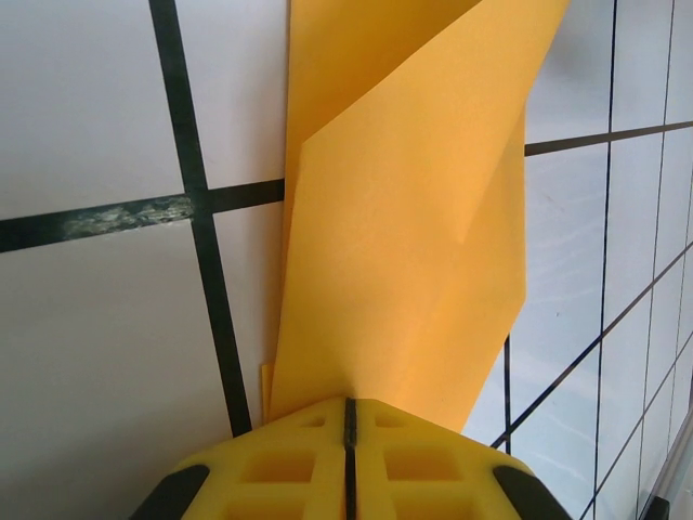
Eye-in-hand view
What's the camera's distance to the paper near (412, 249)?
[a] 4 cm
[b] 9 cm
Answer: [b]
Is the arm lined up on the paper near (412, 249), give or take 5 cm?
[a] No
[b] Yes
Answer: [b]
